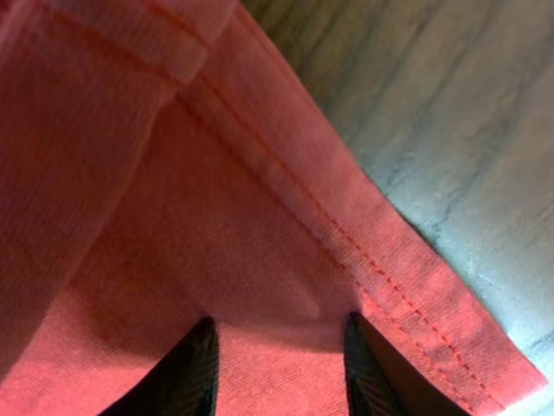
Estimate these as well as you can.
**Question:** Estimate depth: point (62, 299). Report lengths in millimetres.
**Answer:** 90 millimetres

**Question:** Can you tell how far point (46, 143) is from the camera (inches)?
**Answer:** 2.8 inches

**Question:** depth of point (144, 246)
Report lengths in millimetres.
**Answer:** 86 millimetres

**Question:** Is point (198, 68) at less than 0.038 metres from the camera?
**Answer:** nope

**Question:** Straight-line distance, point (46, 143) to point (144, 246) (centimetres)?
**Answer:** 2.9 centimetres

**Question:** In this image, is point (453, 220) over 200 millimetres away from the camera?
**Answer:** nope

